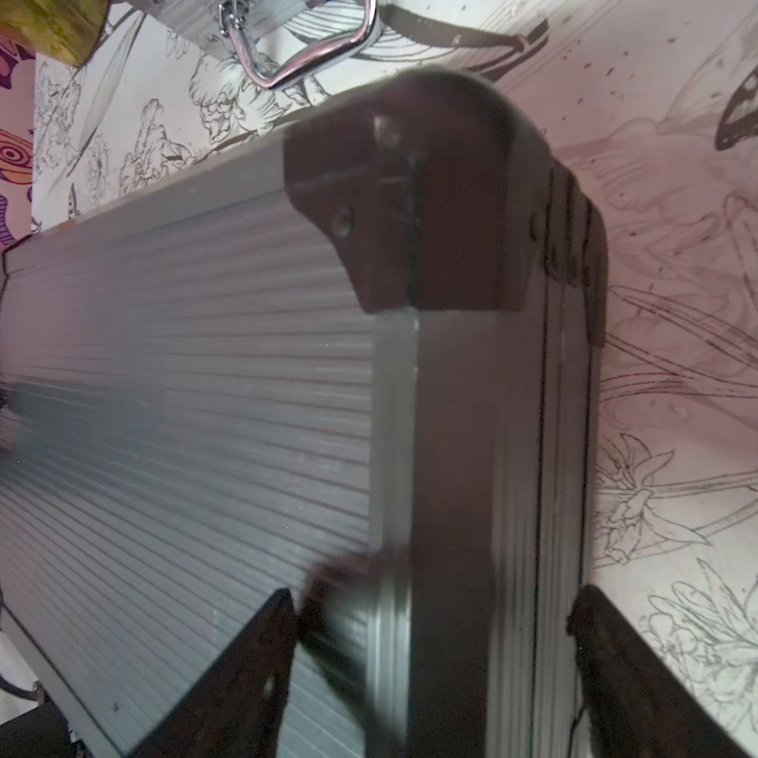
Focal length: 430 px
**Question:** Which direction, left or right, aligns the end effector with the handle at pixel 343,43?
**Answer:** For the handle at pixel 343,43, it's left.

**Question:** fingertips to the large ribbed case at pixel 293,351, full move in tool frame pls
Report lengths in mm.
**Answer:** It's 33 mm left, 49 mm up and 25 mm forward.

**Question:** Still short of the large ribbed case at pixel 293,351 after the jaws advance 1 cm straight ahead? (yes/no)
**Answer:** Yes.

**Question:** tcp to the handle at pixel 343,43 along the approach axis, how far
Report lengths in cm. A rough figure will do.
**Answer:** 20 cm along the approach axis.

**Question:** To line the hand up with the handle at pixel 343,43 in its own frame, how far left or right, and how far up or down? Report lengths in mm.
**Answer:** The alignment correction needed for the handle at pixel 343,43 in the end effector's frame is 50 mm left and 131 mm up.

